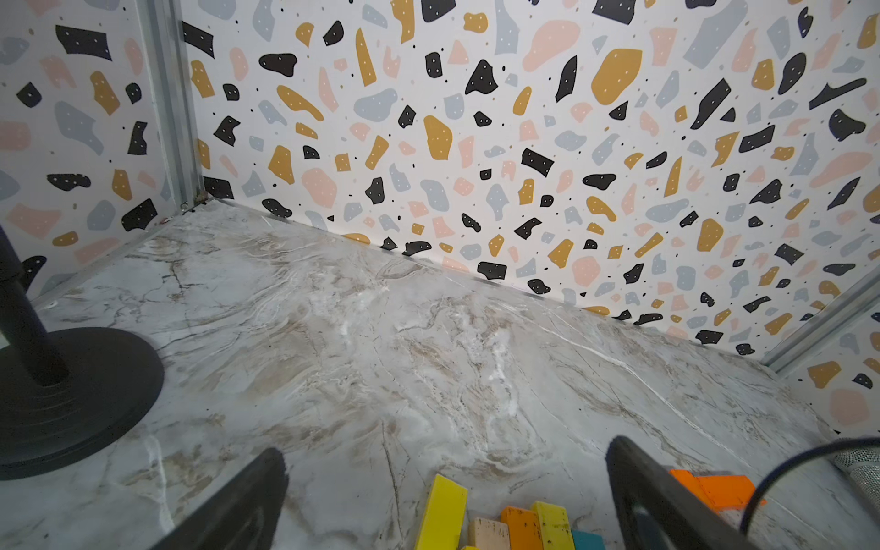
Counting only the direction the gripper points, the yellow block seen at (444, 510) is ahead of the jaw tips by 8.1cm.
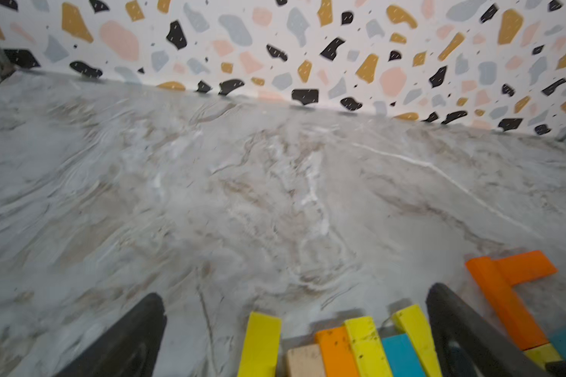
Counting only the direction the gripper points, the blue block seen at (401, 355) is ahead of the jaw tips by 6.9cm.
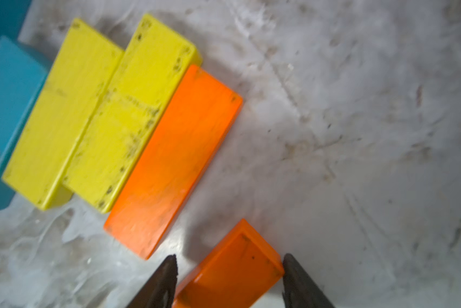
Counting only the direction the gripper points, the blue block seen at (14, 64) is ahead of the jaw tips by 4.1cm.
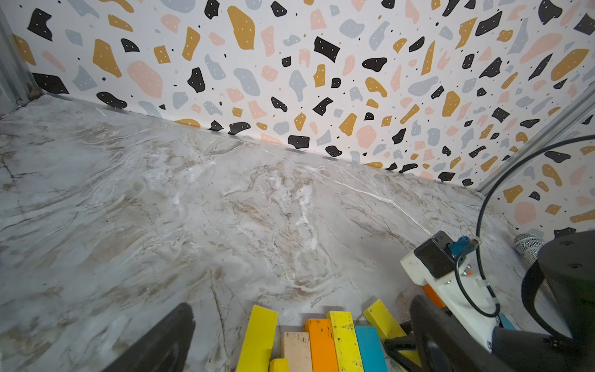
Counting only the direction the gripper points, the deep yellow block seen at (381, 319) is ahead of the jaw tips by 10.7cm.
